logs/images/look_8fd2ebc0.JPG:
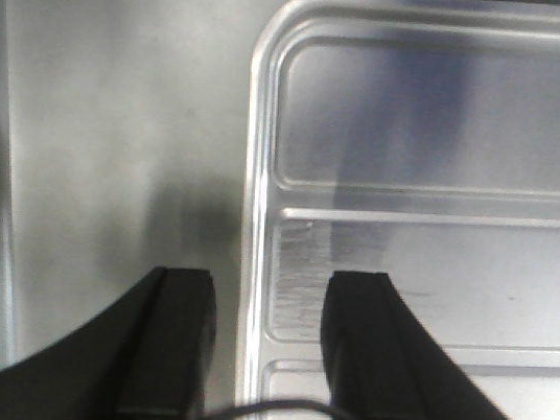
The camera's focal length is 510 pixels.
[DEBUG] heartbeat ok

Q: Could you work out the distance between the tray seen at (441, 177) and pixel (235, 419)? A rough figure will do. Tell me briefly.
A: roughly 10 cm
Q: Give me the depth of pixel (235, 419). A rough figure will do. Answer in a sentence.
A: Its depth is about 16 cm.
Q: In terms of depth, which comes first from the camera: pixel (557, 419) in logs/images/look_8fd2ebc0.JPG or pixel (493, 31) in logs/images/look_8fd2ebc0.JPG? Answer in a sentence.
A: Pixel (493, 31) in logs/images/look_8fd2ebc0.JPG is in front.
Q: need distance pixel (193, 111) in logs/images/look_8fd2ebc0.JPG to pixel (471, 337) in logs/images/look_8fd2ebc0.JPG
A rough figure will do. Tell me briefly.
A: ~10 cm
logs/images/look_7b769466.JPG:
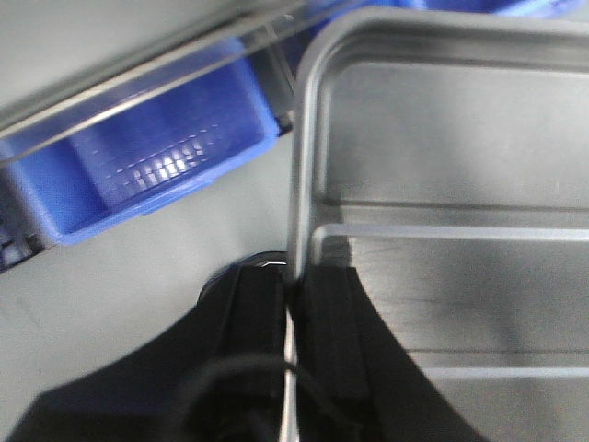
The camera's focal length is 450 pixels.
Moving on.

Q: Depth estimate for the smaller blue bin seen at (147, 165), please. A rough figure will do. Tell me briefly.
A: Around 83 cm.
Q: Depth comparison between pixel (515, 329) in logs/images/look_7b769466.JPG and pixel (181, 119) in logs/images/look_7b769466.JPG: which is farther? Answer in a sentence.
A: Pixel (181, 119) in logs/images/look_7b769466.JPG is further away.
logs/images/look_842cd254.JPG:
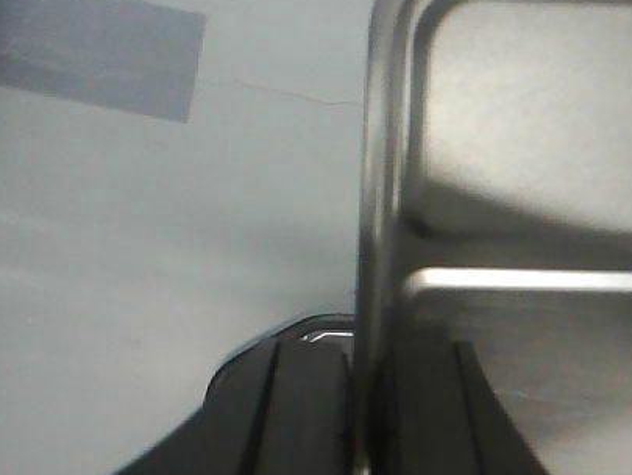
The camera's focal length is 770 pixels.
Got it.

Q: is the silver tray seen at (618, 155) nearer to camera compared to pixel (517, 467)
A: No.
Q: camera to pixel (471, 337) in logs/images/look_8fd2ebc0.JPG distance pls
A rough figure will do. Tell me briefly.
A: Around 16 cm.
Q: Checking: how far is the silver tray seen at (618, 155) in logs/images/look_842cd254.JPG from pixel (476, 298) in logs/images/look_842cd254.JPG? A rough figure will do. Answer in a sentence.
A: My estimate is 3 cm.
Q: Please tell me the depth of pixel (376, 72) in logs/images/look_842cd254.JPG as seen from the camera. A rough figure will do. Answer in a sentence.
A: Pixel (376, 72) in logs/images/look_842cd254.JPG sits about 13 cm away.
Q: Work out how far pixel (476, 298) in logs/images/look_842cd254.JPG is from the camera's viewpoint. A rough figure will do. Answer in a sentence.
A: It's 13 cm away.
